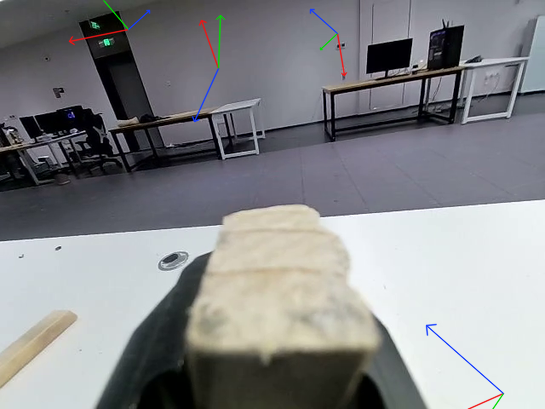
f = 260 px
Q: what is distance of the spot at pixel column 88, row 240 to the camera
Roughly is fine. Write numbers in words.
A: Fifty-two centimetres.
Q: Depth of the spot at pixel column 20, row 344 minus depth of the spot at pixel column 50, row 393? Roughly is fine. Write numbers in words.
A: Four centimetres.
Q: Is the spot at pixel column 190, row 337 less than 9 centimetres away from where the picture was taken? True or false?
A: True.
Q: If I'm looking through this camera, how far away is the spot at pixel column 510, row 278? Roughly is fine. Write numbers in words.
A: Twenty-eight centimetres.
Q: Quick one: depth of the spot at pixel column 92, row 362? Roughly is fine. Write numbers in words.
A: Twenty-nine centimetres.
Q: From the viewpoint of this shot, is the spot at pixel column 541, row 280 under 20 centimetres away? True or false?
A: False.
